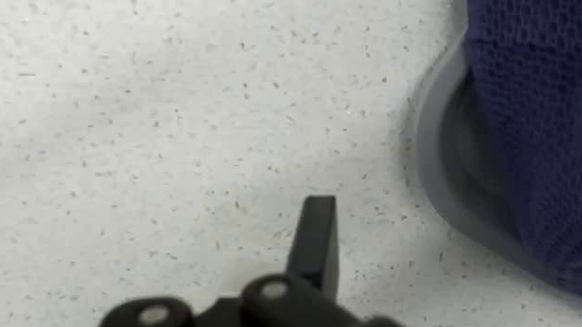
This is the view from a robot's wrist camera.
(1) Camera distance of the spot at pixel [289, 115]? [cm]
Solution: 29.6 cm
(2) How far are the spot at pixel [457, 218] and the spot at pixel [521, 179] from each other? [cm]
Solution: 4.3 cm
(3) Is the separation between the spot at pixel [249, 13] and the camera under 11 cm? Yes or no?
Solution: No
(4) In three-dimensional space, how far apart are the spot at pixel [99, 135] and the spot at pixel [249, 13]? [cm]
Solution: 8.4 cm
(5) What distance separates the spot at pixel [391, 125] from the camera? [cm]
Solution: 29.6 cm
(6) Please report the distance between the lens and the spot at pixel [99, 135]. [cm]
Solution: 30.4 cm
